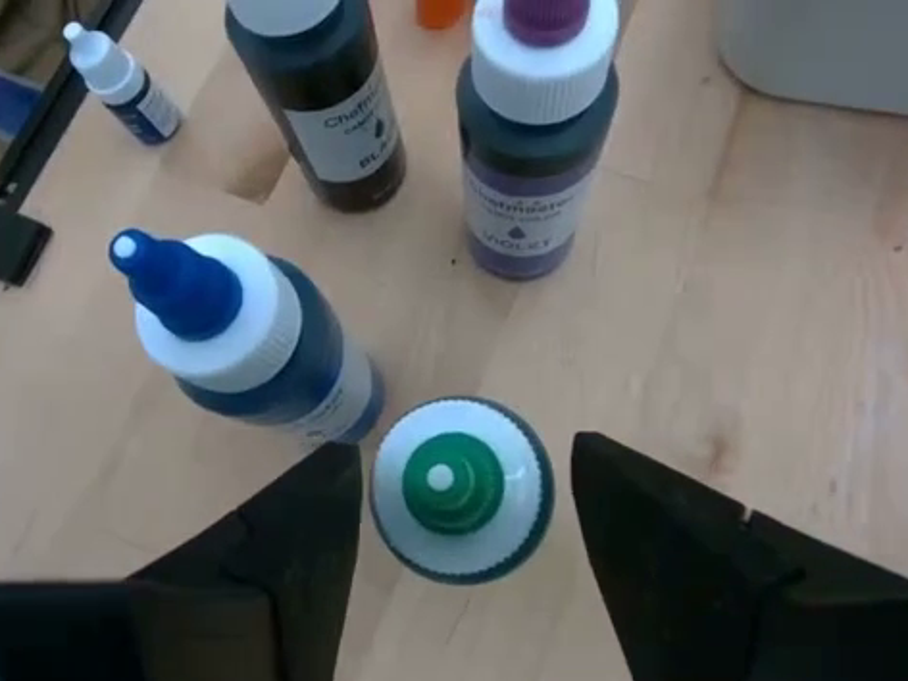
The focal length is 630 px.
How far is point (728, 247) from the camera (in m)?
0.194
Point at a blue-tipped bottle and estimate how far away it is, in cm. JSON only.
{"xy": [249, 343], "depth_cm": 10.8}
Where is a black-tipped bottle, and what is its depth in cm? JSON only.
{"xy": [301, 39], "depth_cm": 13.9}
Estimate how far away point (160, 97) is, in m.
0.219
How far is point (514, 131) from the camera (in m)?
0.128
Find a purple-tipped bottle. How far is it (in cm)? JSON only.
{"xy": [535, 79], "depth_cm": 11.3}
